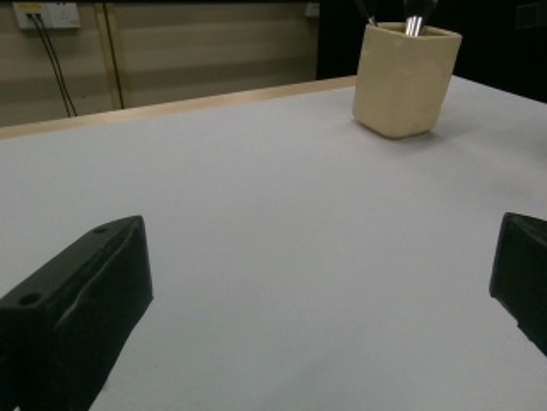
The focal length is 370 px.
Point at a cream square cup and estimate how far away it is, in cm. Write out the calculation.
Position in the image: (405, 62)
Edge pixels: (392, 138), (412, 36)
Apparent size = sqrt((412 - 392)**2 + (138 - 36)**2) = 104 px
Actual size ~ 10.4 cm
Depth = focal length * actual size / apparent size = 370 * 10.4 / 104 = 37.0 cm
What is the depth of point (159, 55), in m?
1.456
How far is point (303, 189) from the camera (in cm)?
31.8
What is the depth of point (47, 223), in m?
0.259
